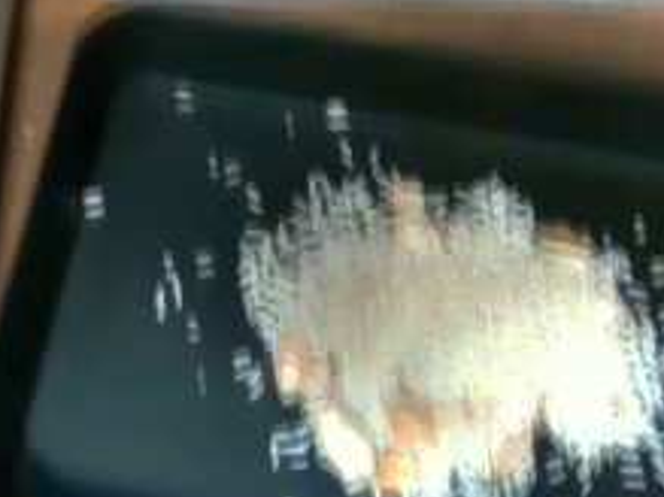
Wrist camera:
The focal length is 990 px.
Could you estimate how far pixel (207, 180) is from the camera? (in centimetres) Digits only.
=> 35.8
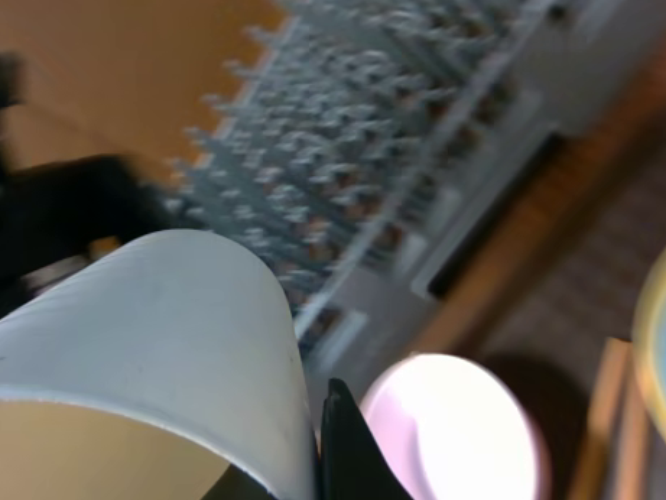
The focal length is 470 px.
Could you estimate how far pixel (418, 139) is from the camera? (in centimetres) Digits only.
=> 43.4
